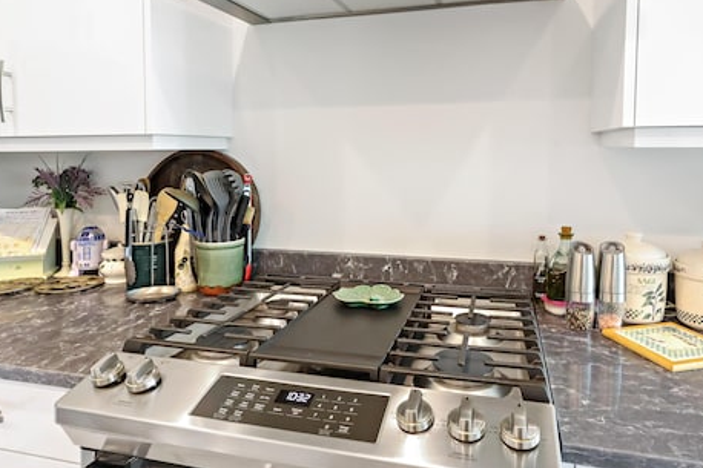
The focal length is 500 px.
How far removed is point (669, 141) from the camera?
940 mm

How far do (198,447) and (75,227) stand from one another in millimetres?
1244

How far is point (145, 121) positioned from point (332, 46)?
568mm

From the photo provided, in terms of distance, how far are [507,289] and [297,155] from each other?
0.74 m

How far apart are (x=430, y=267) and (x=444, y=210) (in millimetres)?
168

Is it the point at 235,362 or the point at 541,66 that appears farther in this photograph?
the point at 541,66

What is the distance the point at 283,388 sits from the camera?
2.65 ft

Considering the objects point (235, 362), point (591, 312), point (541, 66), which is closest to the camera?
point (235, 362)

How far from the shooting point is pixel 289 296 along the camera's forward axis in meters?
1.30

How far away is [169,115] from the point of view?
4.41 feet

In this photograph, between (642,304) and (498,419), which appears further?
(642,304)

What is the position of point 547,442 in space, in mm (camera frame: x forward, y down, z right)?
(662, 276, 260)

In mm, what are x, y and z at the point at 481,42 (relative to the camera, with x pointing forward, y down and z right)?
(1329, -529, 358)

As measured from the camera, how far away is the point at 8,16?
1.38m

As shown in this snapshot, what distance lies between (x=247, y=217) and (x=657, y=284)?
3.57 ft

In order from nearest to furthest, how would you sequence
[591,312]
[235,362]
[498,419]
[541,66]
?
[498,419]
[235,362]
[591,312]
[541,66]

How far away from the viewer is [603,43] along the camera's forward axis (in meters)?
1.11

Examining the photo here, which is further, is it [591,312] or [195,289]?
[195,289]

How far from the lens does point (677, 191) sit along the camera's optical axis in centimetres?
123

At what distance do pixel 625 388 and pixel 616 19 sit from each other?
741mm

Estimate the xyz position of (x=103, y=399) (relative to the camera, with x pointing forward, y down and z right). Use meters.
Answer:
(0.84, 0.26, -0.40)

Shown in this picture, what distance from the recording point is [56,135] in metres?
1.40

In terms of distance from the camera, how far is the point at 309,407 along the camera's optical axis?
2.53ft
